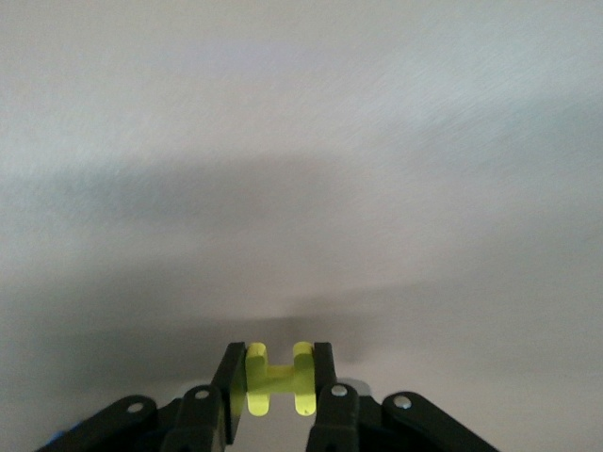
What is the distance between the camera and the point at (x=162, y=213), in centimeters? 18.1 cm
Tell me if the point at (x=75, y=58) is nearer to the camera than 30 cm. Yes
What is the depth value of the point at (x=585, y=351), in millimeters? 194 mm
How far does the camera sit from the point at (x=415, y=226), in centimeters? 18.1 cm
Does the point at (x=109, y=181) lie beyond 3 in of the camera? Yes
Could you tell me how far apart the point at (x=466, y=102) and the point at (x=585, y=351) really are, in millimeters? 148 mm
